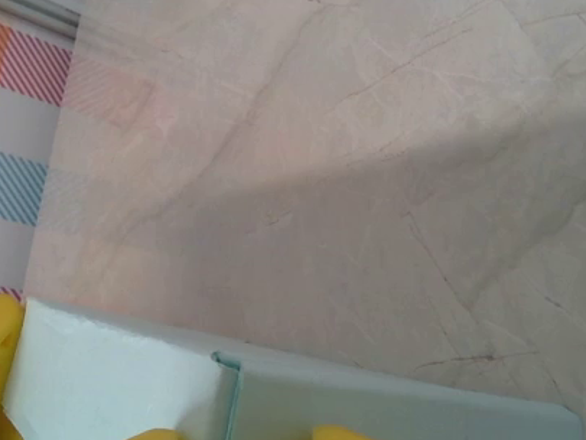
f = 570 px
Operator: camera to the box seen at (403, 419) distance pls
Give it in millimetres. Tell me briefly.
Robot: About 104 millimetres.
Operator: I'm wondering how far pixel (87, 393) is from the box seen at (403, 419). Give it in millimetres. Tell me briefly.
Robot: Looks like 70 millimetres.
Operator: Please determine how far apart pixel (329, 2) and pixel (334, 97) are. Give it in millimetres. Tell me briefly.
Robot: 53 millimetres or so.
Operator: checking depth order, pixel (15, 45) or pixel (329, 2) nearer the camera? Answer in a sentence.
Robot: It looks like pixel (329, 2) is nearer.
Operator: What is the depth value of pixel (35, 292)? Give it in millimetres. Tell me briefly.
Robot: Close to 602 millimetres.
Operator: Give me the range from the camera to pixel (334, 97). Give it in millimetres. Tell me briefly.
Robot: 253 millimetres.
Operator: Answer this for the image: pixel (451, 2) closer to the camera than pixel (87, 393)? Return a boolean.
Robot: false
